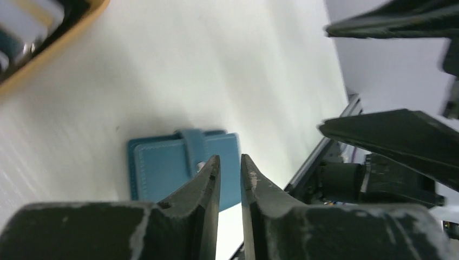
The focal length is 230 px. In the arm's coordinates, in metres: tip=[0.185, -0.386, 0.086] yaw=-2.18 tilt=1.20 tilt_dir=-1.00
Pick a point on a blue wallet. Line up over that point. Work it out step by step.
Blue wallet: pixel (168, 158)
Where the gripper would land: (183, 161)
Offset right in the picture ≈ -0.013 m
Offset up in the picture ≈ 0.002 m
Picture right, in the arm's axes = (cos(yaw), sin(yaw)) = (cos(-2.18), sin(-2.18)) = (-0.572, -0.820)
Picture up, in the arm's axes = (-sin(yaw), cos(yaw)) = (0.820, -0.572)
Move = offset right * picture right + offset up * picture up = -0.013 * (-0.572, -0.820) + 0.002 * (0.820, -0.572) = (0.009, 0.010) m
New position = tip + move = (0.185, -0.386) + (0.009, 0.010) = (0.194, -0.376) m
Length of the move = sqrt(0.009^2 + 0.010^2) = 0.013 m
Lined up already (within 0.02 m)? 0.013 < 0.02, so yes
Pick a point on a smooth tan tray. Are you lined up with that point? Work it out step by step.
Smooth tan tray: pixel (8, 85)
Where the gripper would land: (183, 161)
Offset right in the picture ≈ -0.106 m
Offset up in the picture ≈ 0.031 m
Picture right, in the arm's axes = (cos(yaw), sin(yaw)) = (cos(-2.18), sin(-2.18)) = (-0.572, -0.820)
Picture up, in the arm's axes = (-sin(yaw), cos(yaw)) = (0.820, -0.572)
Move = offset right * picture right + offset up * picture up = -0.106 * (-0.572, -0.820) + 0.031 * (0.820, -0.572) = (0.086, 0.069) m
New position = tip + move = (0.185, -0.386) + (0.086, 0.069) = (0.271, -0.317) m
Length of the move = sqrt(0.086^2 + 0.069^2) = 0.110 m
Lined up (within 0.02 m)? 0.110 >= 0.02, so no
